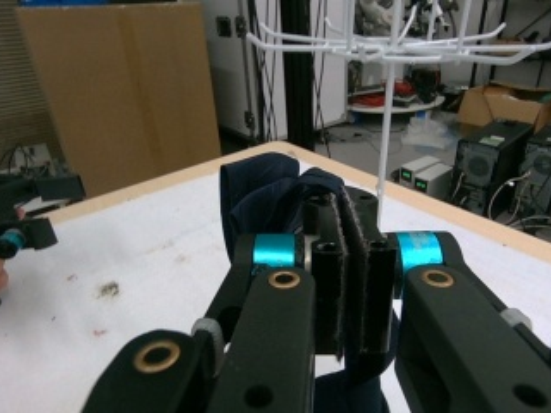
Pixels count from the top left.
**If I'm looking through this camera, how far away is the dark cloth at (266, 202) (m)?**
0.128 meters

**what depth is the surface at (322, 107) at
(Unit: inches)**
101.7 inches

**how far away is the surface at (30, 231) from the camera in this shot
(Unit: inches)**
11.1 inches

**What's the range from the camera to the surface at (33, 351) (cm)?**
31.0 centimeters

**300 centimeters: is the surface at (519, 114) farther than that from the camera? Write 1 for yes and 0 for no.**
0

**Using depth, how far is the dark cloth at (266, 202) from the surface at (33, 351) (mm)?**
288 millimeters

